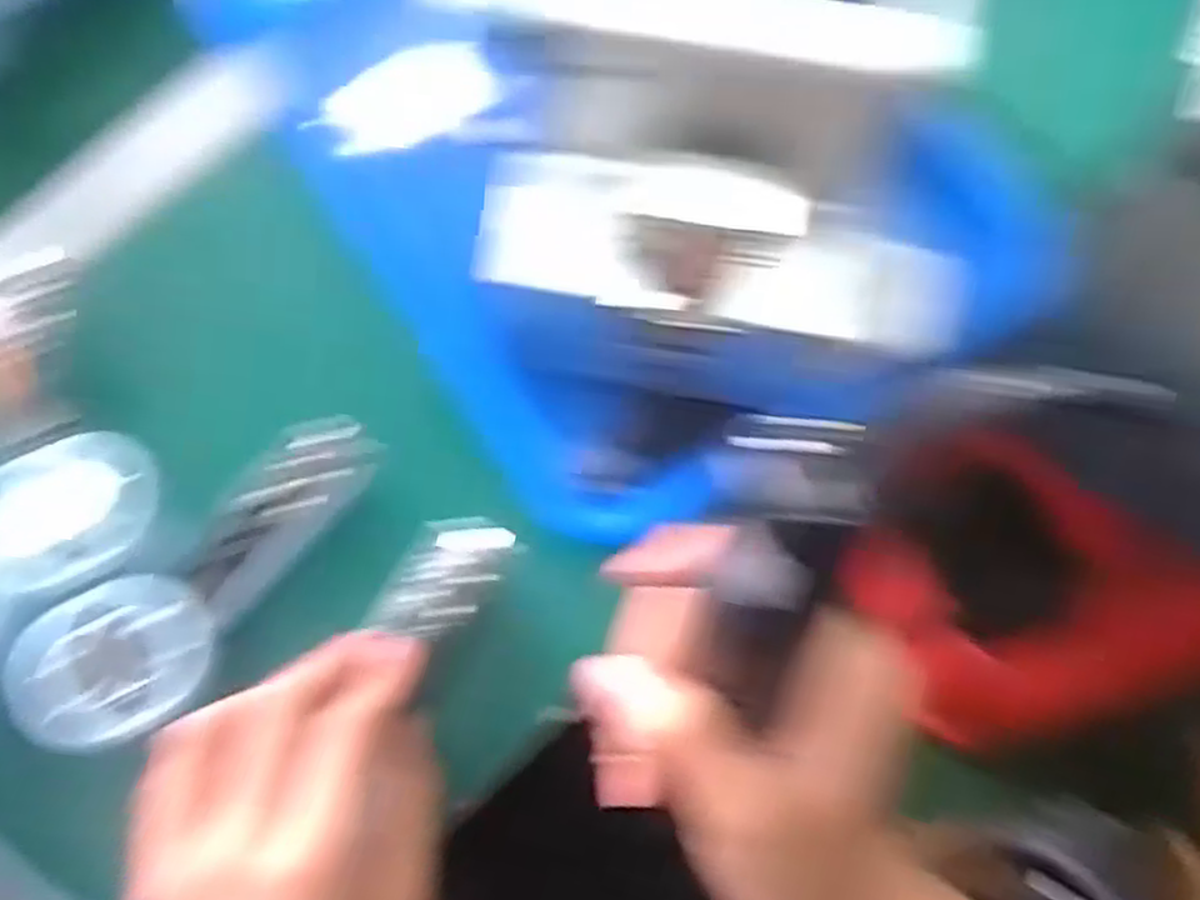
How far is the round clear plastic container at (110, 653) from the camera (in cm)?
36.3
